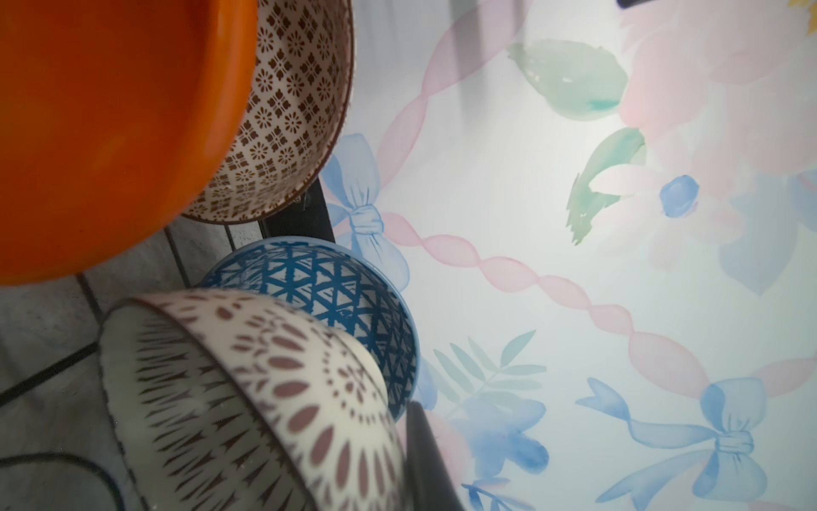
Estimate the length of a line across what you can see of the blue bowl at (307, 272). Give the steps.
True span: about 9.6 cm
Edge pixels: (243, 247), (416, 364)
Apparent span = sqrt((416 - 243)^2 + (364 - 247)^2) = 209 px
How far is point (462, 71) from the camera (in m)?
0.221
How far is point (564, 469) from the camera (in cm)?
31.5
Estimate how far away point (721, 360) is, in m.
0.258
